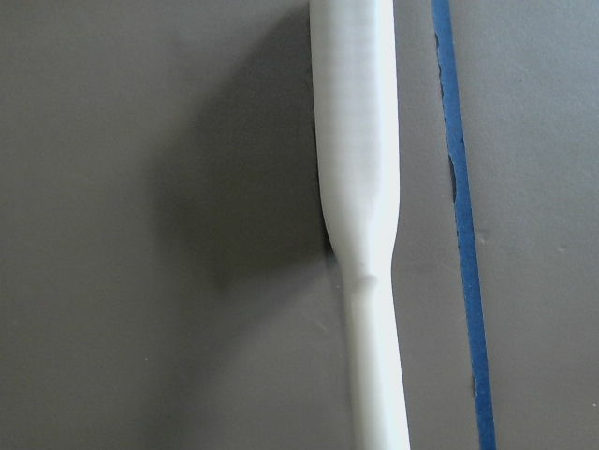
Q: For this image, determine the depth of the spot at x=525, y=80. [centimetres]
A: 25.7 centimeters
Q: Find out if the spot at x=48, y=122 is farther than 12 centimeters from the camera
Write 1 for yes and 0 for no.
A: 1
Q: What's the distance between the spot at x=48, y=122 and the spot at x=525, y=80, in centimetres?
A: 28.6 centimeters
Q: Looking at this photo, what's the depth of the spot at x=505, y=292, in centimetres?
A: 26.4 centimeters
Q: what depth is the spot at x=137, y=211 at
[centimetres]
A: 26.3 centimeters
